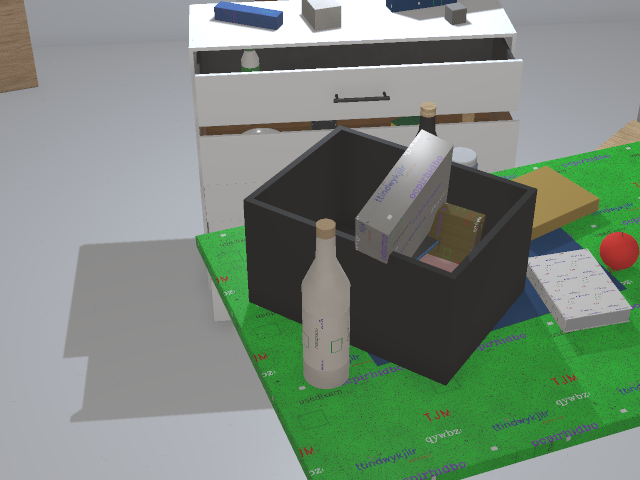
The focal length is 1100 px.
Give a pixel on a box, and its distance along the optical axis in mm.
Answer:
(406, 200), 1690 mm

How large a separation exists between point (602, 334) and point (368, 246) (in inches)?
18.63

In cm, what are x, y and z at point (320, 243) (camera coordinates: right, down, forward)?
(0.1, 0.5, 165.1)

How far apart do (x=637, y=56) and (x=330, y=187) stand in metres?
2.996

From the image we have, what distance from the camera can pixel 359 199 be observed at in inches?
82.56

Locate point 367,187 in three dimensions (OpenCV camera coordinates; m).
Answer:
(0.090, -0.099, 2.070)

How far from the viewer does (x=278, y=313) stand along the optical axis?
6.374ft

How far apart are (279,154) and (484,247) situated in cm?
126.3

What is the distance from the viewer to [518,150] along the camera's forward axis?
4.048m

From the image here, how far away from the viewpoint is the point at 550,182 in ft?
7.328

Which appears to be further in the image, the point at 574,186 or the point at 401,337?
the point at 574,186

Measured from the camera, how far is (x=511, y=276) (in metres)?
1.902

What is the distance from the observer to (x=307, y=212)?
2026 millimetres

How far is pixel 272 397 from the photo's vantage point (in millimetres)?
1782

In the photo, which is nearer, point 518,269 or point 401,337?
point 401,337

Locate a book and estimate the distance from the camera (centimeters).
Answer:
(577, 290), 194.6 centimeters

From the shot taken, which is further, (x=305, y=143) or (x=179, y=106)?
(x=179, y=106)

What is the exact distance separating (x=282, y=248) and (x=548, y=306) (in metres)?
0.490

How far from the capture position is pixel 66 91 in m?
4.444
